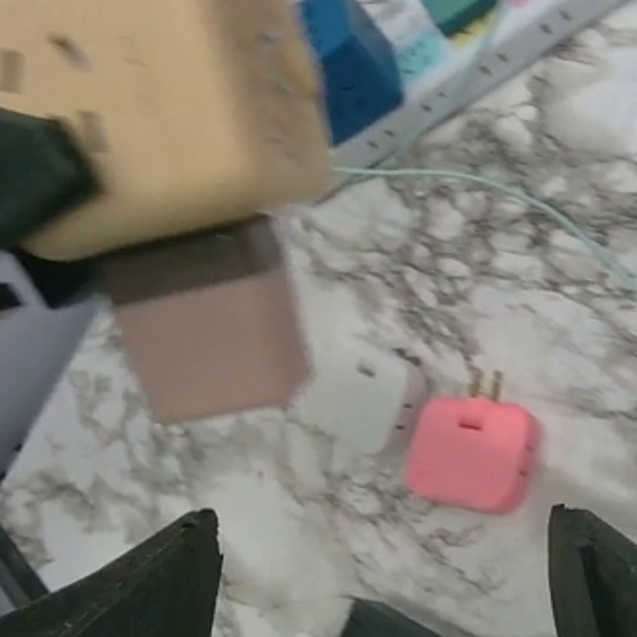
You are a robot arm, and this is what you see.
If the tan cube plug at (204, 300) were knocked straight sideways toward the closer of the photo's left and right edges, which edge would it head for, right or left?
left
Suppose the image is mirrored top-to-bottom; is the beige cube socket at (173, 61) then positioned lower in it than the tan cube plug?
yes
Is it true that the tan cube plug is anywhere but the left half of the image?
no
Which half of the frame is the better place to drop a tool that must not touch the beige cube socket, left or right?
right
